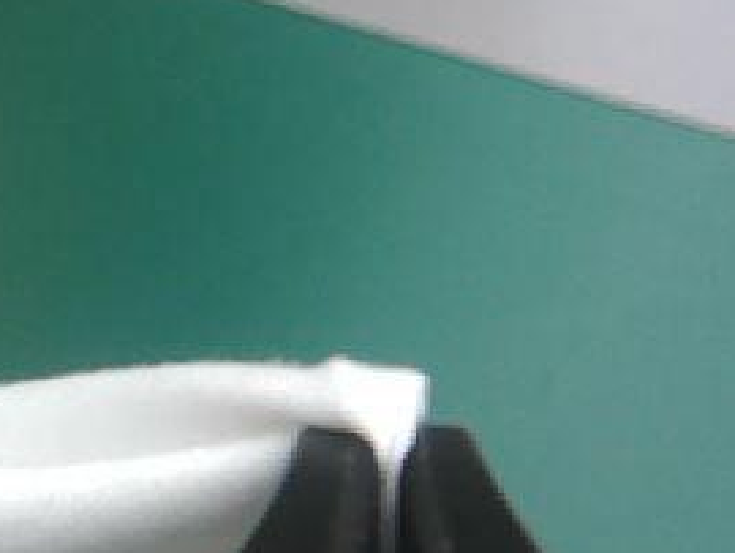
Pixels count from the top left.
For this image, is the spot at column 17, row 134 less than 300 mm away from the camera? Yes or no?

no

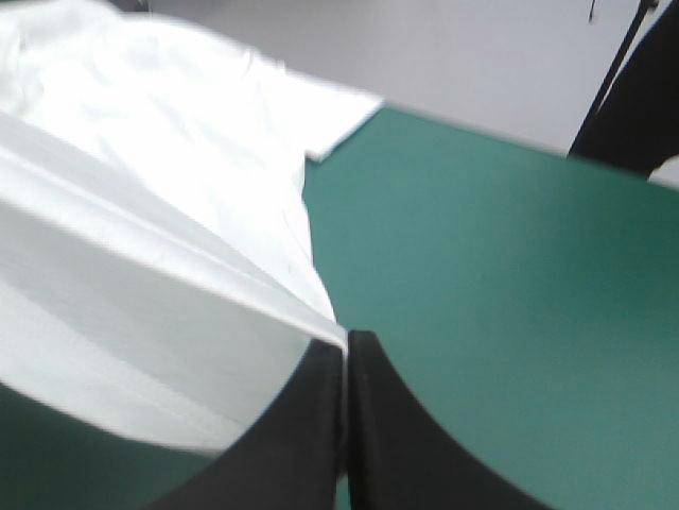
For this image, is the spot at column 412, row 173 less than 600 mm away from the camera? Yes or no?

yes

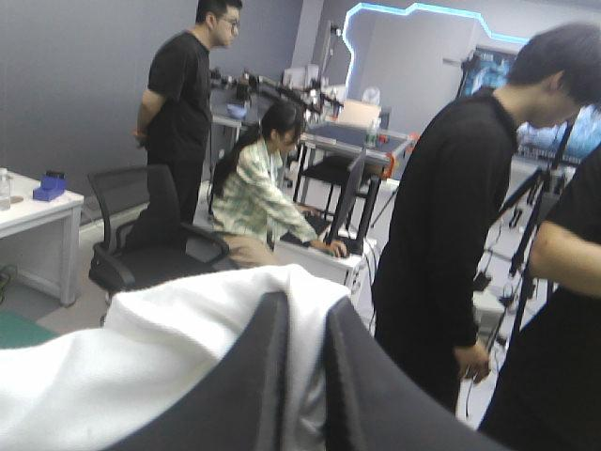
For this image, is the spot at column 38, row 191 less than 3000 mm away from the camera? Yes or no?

yes

